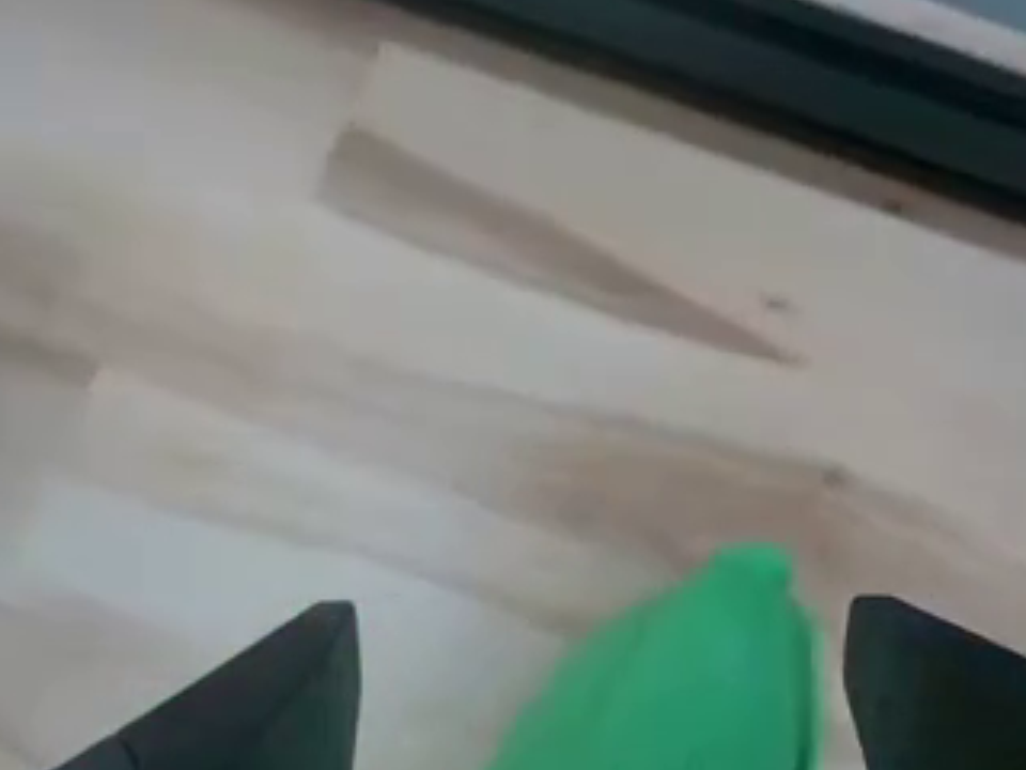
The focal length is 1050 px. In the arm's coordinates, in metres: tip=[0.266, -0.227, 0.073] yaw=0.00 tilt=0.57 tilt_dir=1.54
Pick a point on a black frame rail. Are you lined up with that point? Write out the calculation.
Black frame rail: pixel (825, 68)
Spot straight below the gripper: (555, 660)
Gap right in the image ≈ 0.054 m
Gap up in the image ≈ 0.115 m
Image right, in the arm's axes = (cos(yaw), sin(yaw)) = (cos(0.00), sin(0.00)) = (1.000, 0.000)
Image up, in the arm's axes = (-sin(yaw), cos(yaw)) = (0.000, 1.000)
Move = gap right × image right + gap up × image up = 0.054 × (1.000, 0.000) + 0.115 × (0.000, 1.000) = (0.054, 0.115) m
Goal = tip + move = (0.266, -0.227) + (0.054, 0.115) = (0.320, -0.112) m
Distance to move = √(0.054² + 0.115²) = 0.127 m
Lined up (within 0.02 m)? 0.127 ≥ 0.02, so no
